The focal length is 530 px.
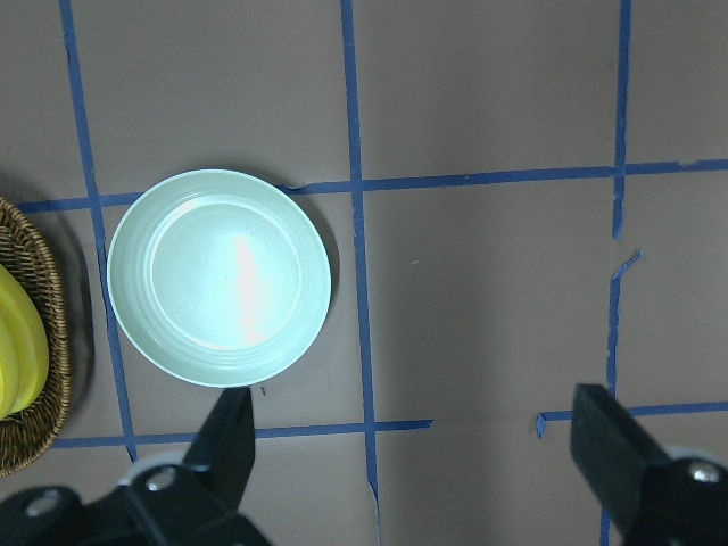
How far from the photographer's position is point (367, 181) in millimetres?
480

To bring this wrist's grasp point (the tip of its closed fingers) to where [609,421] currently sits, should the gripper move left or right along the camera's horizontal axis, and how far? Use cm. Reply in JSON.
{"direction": "right", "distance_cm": 4.3}

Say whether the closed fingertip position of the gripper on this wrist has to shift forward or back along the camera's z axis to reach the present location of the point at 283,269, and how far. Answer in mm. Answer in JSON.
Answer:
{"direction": "forward", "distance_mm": 328}

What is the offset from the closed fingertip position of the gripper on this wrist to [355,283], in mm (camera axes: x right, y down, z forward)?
(-28, -27, 338)

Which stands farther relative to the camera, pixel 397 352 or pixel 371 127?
pixel 397 352

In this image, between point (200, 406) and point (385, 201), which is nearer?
point (385, 201)

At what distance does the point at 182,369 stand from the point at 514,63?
40.6 centimetres

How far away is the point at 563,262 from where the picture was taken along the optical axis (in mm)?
497

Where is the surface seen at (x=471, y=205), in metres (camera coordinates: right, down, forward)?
(0.089, -0.060, 0.485)

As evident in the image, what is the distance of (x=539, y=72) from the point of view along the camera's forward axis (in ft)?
1.522

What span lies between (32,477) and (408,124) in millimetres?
508

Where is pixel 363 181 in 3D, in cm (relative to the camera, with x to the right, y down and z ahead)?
(-0.9, -8.1, 48.0)

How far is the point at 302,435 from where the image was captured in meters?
0.527

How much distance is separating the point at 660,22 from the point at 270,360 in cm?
45.9

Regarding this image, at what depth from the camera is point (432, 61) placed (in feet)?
1.512

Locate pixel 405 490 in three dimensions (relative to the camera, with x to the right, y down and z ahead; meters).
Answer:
(0.033, 0.223, 0.540)

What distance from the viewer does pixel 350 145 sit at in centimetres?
47.3

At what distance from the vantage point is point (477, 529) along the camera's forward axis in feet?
1.803

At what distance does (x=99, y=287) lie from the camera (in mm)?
495

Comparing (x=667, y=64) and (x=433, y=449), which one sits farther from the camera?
(x=433, y=449)

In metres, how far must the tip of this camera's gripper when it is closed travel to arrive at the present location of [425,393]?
0.372

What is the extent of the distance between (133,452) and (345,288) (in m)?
0.270

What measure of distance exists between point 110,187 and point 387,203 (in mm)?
249

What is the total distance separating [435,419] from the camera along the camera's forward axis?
525 millimetres

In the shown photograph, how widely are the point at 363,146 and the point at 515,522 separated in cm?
40.9
